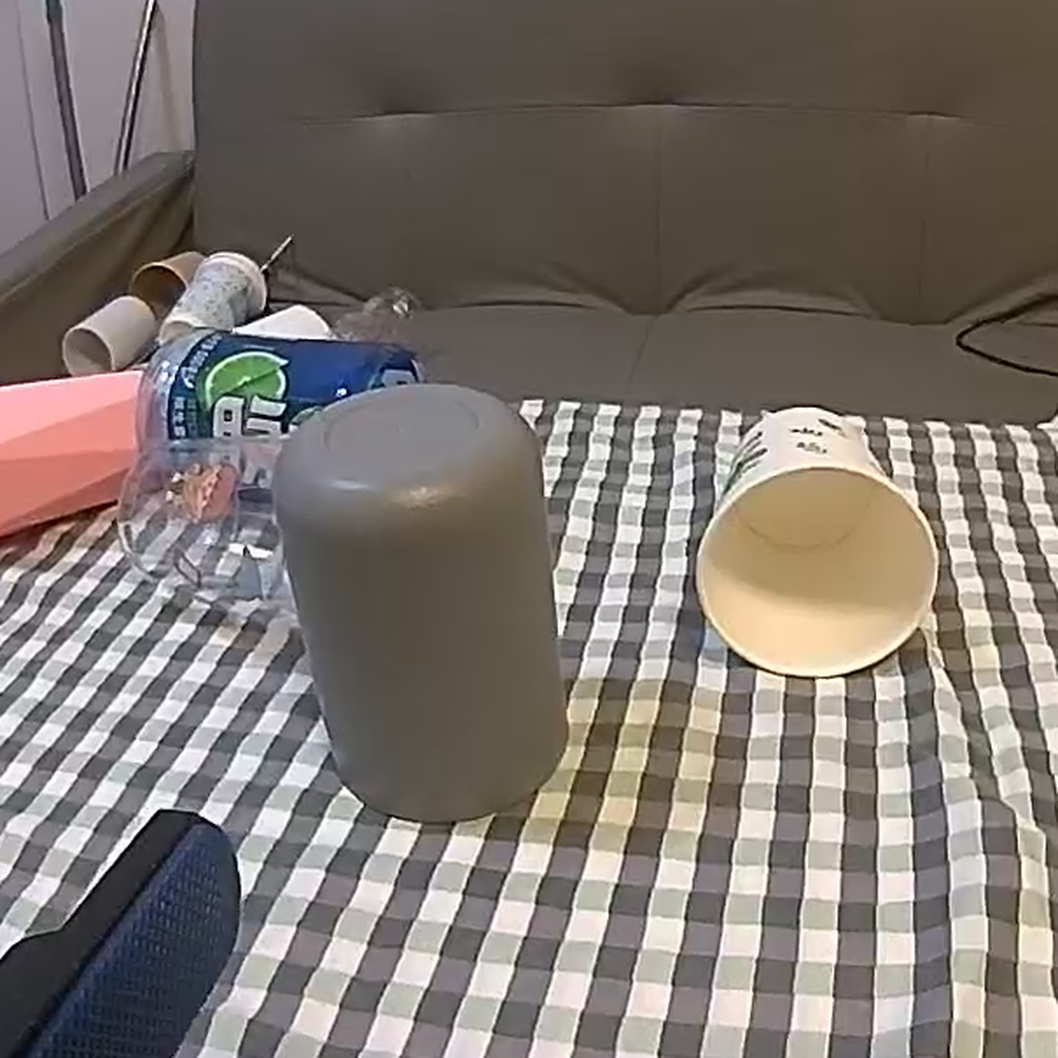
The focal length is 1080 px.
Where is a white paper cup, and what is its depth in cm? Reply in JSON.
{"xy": [817, 546], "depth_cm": 32.4}
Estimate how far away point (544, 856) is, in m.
0.263
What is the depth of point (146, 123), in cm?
125.2
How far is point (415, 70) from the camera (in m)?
1.102
